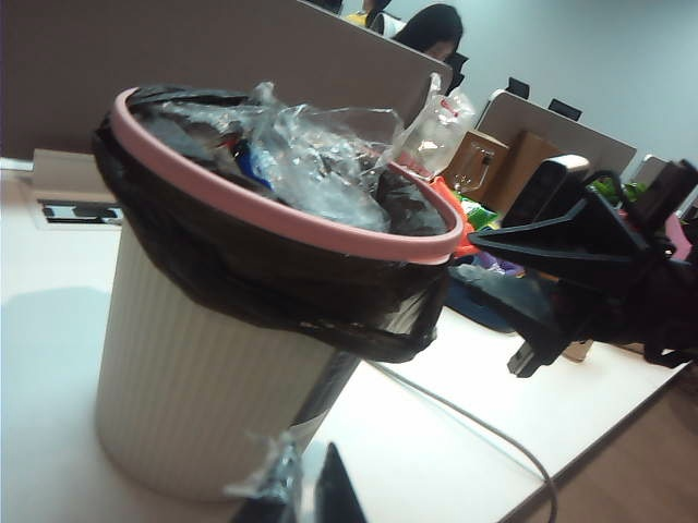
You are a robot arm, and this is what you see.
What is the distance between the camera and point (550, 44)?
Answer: 4962 millimetres
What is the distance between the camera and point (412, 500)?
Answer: 483 millimetres
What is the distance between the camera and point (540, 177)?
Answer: 365 millimetres
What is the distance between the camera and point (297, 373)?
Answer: 326 millimetres
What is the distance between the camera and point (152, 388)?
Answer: 340 millimetres
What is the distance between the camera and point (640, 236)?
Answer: 276 millimetres
